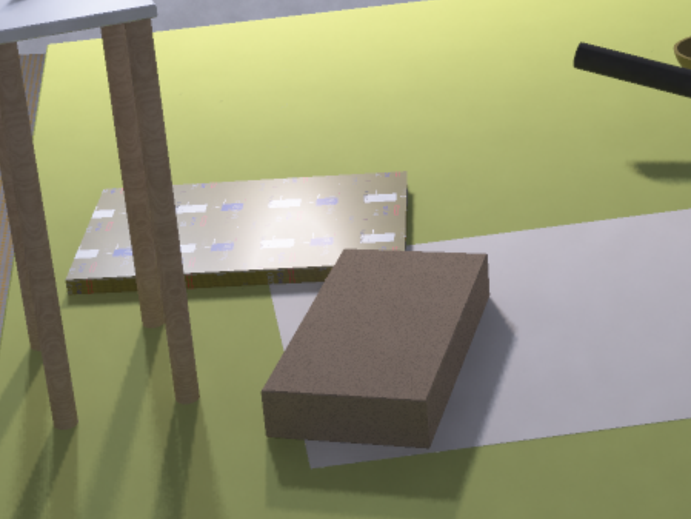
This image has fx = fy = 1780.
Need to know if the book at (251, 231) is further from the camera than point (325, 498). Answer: yes
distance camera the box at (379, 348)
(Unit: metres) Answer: 1.09
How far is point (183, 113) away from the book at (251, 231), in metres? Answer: 0.31
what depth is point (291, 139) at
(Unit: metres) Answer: 1.51
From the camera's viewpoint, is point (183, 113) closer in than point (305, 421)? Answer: no
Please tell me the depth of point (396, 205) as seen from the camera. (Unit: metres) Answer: 1.33
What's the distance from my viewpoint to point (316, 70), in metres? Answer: 1.66
